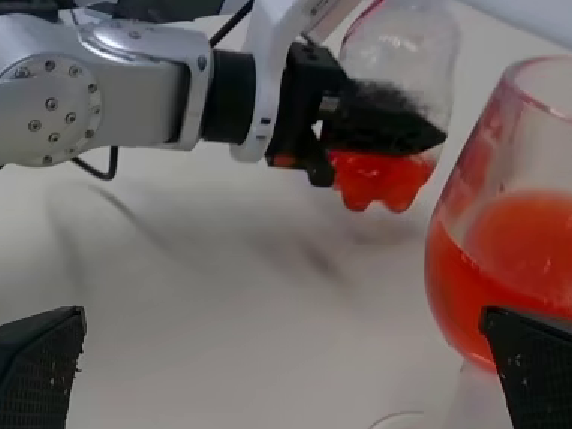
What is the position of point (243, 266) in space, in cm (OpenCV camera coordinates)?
(-2.7, 3.2, 36.3)

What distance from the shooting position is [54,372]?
0.271ft

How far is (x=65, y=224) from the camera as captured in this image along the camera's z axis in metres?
0.377

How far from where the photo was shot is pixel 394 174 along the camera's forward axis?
35.9cm

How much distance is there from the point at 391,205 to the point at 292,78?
0.113 metres

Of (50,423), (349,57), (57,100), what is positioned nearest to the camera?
(50,423)

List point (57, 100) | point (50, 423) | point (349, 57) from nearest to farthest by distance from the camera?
point (50, 423)
point (57, 100)
point (349, 57)

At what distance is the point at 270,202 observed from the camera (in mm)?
422

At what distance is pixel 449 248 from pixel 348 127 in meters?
0.161

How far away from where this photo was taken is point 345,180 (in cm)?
36.4

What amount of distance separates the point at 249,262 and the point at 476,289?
8.20 inches

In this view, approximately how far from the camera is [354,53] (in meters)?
0.341

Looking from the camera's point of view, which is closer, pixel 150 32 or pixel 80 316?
pixel 80 316

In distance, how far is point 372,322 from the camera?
33.5 cm

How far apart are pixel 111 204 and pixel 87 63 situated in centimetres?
15.7

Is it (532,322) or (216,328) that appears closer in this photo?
(532,322)

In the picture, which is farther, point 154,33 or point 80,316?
point 154,33

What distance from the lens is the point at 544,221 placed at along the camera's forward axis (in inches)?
6.21

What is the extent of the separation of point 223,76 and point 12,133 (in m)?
0.107

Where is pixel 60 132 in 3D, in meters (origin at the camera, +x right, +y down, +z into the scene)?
(-0.103, -0.038, 0.266)

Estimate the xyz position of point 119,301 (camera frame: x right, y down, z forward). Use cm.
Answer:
(-9.5, 4.9, 32.7)

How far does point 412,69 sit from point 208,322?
17.7 centimetres

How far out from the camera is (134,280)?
13.49 inches
